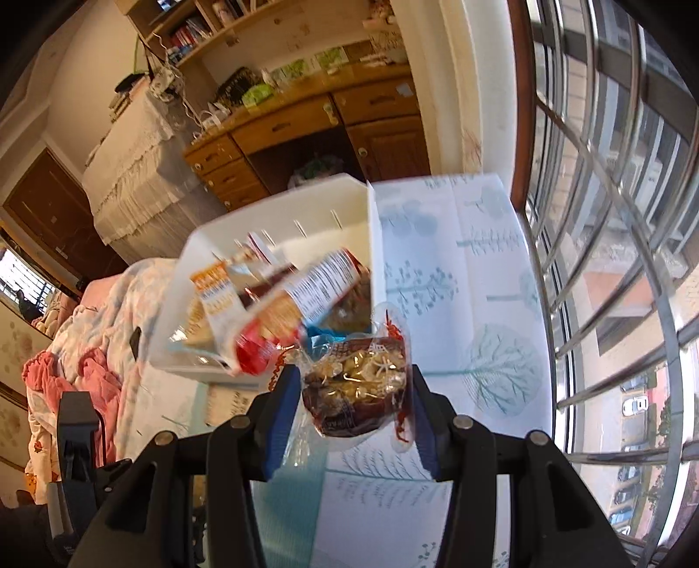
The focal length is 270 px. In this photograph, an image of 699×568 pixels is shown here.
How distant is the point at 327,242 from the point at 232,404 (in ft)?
0.869

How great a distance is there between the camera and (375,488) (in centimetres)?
21.6

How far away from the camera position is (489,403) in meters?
0.222

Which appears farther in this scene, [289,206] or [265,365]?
[289,206]

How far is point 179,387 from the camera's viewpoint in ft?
1.181

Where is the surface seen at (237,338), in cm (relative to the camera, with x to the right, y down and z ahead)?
(-9.2, 3.0, 20.2)

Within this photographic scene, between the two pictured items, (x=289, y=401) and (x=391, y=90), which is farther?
(x=391, y=90)

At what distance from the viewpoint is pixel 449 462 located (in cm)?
6.3

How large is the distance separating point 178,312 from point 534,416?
1.572 feet

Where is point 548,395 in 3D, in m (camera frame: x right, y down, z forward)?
(0.198, 0.094, 0.201)

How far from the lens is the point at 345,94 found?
728 millimetres

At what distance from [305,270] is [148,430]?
1.398ft

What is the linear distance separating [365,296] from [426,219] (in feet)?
0.501

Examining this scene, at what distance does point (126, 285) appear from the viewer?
87.5cm

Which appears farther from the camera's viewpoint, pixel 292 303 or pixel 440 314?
pixel 440 314

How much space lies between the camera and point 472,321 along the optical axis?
0.268m

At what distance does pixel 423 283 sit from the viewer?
309 millimetres

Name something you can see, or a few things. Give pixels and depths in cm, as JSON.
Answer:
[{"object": "white bin", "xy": [284, 223], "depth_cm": 39.0}, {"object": "wooden desk", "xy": [306, 127], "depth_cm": 87.3}]
